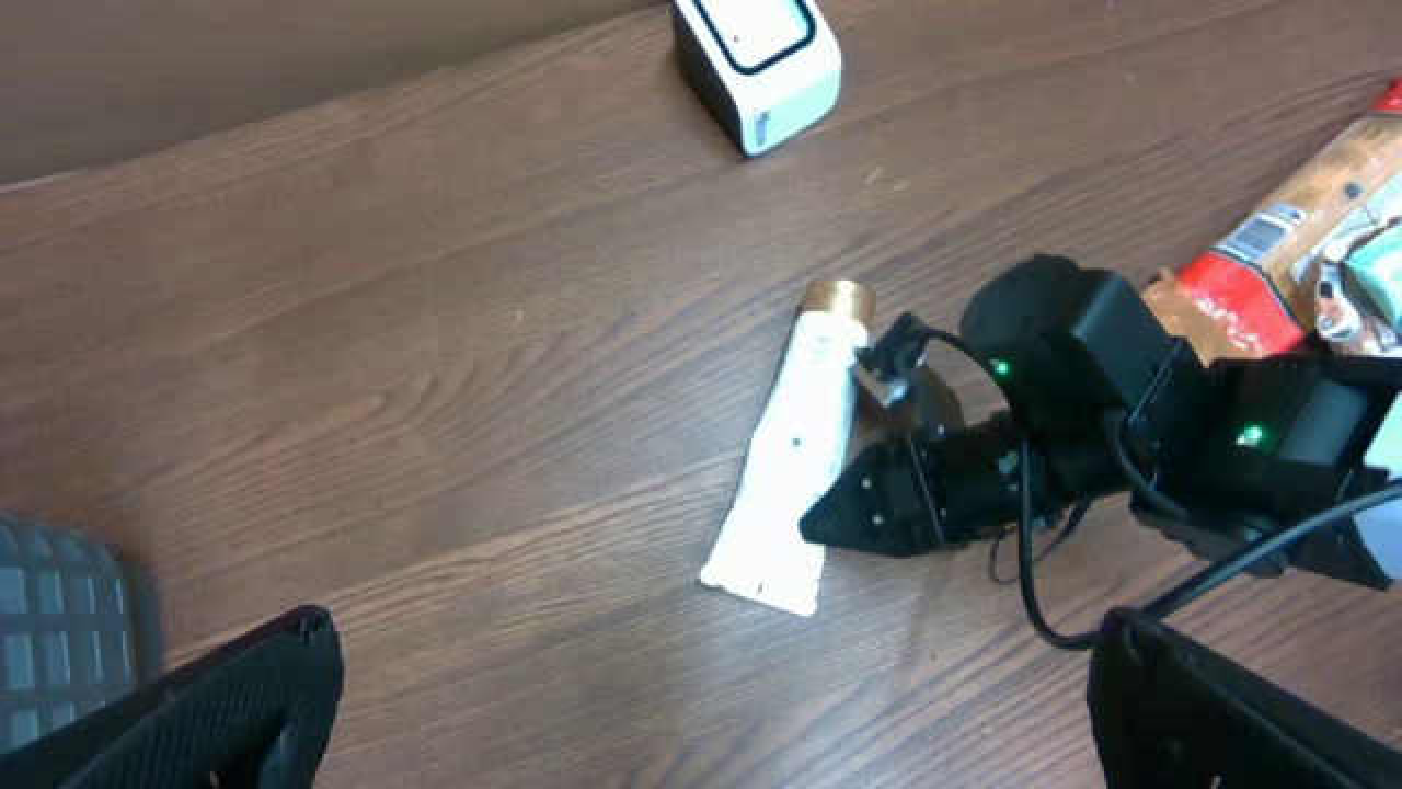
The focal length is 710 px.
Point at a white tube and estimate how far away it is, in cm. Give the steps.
Location: (767, 566)
Edge pixels: (755, 600), (859, 286)
Size in pixels = sqrt((859 - 755)^2 + (600 - 286)^2) = 331 px
True size: about 22.3 cm
Distance = focal length * true size / size in pixels = 710 * 22.3 / 331 = 47.8 cm
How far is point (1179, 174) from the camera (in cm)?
54.4
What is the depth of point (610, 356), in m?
0.51
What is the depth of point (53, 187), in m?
0.55
